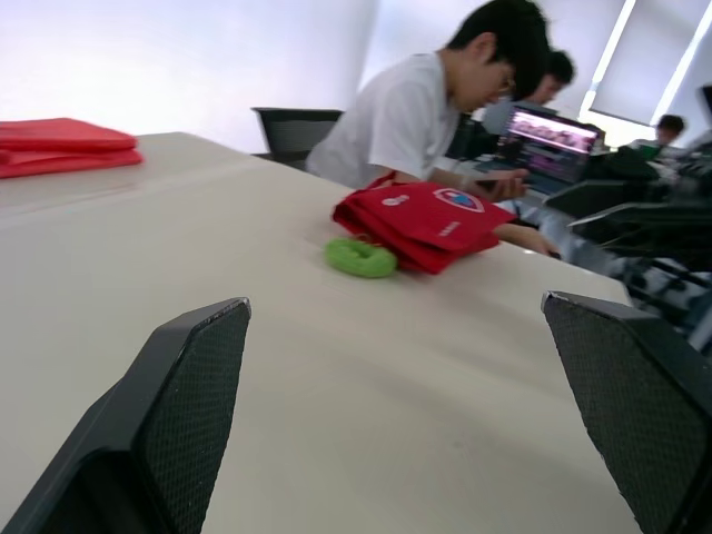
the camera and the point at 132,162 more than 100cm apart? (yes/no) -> no
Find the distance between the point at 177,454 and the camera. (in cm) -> 6.5cm
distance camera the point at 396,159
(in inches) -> 36.3in
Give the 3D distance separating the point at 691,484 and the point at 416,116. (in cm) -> 92.7cm
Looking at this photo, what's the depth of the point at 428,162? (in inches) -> 39.5in
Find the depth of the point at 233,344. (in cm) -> 9.3cm
